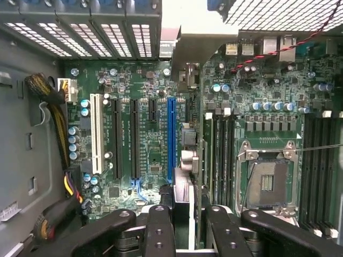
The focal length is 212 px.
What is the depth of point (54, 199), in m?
0.216
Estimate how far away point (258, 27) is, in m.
0.194
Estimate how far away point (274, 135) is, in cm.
25.0
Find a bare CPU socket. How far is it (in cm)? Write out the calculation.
Position in the image: (268, 182)
Edge pixels: (266, 209), (269, 148)
Size in pixels = √((269 - 266)² + (209 - 148)²) = 61 px
True size ≈ 7.6 cm
Distance from the camera = focal length × true size / size in pixels = 212 × 7.6 / 61 = 26.4 cm
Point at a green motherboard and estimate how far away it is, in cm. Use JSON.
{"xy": [144, 80], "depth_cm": 23.5}
